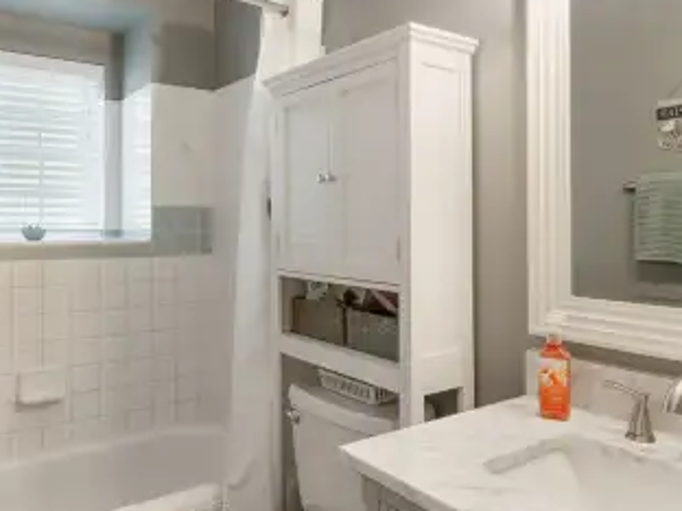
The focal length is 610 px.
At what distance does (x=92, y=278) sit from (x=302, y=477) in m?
1.22

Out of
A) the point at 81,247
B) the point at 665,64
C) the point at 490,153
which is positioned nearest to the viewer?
the point at 665,64

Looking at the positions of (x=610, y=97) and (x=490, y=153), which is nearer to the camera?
(x=610, y=97)

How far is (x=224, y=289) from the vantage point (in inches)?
105

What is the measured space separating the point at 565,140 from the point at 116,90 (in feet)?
7.20

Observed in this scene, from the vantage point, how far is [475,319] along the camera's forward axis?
155cm

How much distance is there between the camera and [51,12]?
2528 mm

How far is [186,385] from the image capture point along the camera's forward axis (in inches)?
105

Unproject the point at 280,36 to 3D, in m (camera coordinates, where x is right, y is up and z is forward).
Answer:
(-0.20, 0.73, 1.97)

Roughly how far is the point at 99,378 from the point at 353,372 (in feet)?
4.34

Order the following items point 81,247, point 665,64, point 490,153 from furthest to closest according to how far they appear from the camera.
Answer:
point 81,247 → point 490,153 → point 665,64

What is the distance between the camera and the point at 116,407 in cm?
250

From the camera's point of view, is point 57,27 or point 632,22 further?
point 57,27

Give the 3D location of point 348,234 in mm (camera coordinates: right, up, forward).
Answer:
(15, 57, 1598)

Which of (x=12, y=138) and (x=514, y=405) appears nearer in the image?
(x=514, y=405)

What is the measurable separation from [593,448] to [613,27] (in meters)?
0.84

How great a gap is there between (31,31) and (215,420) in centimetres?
189

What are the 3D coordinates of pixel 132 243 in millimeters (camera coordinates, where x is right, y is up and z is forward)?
(-885, 54, 2517)

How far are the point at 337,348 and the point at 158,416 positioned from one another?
1.25 m

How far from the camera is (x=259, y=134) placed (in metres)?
1.97

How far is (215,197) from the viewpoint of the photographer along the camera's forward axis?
8.89 ft

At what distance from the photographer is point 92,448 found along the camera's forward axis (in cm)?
243

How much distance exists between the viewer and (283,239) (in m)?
1.84
